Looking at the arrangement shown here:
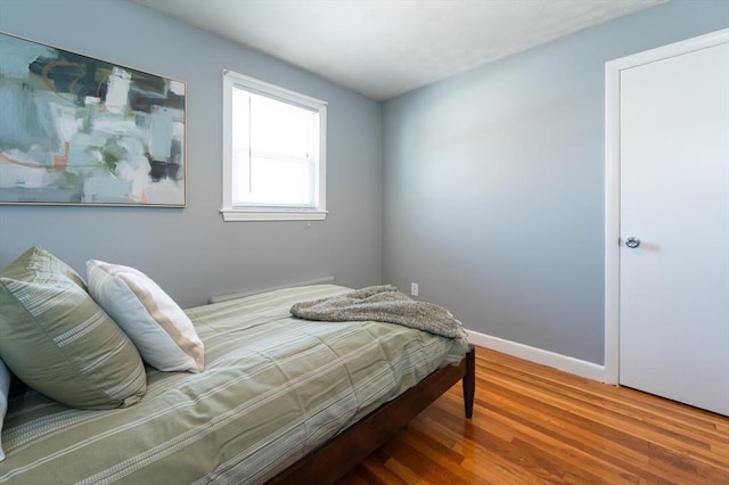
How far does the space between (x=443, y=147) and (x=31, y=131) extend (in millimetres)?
2872

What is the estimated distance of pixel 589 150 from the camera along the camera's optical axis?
7.50ft

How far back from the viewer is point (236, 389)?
1016 mm

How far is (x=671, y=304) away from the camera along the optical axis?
2008mm

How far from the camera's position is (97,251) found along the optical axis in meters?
1.90

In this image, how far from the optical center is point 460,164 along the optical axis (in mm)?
2980

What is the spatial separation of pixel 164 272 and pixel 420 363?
1756 mm

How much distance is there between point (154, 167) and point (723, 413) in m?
3.70

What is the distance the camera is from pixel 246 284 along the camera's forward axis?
256 cm

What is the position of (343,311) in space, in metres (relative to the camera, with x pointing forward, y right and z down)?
(1.72, -0.11, 0.37)

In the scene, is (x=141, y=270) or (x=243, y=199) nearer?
(x=141, y=270)

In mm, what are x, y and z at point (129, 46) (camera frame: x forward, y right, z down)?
(1960, -1423, -1189)

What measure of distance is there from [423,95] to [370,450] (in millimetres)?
3062

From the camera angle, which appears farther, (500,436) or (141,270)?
(141,270)

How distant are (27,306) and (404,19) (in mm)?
2384

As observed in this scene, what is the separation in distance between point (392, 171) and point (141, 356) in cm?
290

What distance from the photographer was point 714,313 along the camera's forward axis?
1876 millimetres

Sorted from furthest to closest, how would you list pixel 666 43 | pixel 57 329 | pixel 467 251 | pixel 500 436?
pixel 467 251 → pixel 666 43 → pixel 500 436 → pixel 57 329

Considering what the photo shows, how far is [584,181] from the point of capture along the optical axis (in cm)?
231

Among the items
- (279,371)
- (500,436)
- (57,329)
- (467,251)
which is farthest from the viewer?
(467,251)

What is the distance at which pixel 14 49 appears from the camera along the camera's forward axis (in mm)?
1620

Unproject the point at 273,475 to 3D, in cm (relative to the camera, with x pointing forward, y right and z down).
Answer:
(99, -28, 71)

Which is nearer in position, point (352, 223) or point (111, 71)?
point (111, 71)
